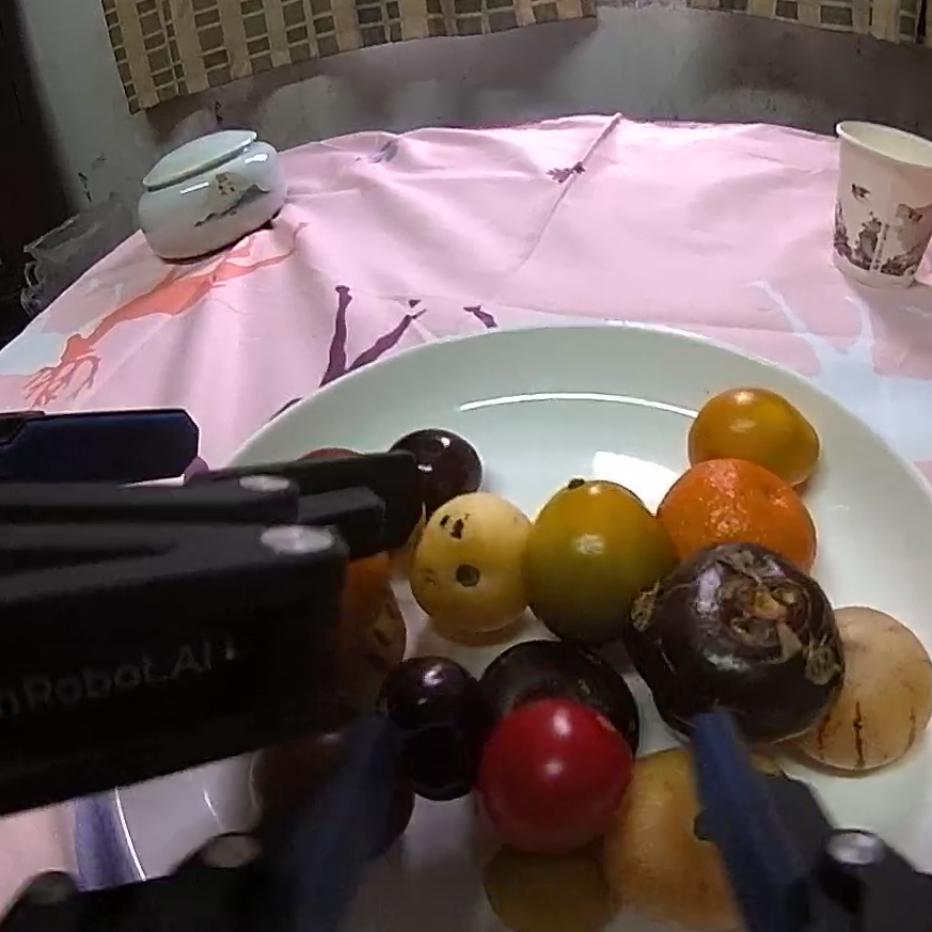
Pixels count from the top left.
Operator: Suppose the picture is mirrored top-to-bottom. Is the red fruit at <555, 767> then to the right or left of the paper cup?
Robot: left
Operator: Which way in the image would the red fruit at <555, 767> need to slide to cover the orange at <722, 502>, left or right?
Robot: right
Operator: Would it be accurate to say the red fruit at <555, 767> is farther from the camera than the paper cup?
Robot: no
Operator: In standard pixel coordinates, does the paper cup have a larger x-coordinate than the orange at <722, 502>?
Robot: yes
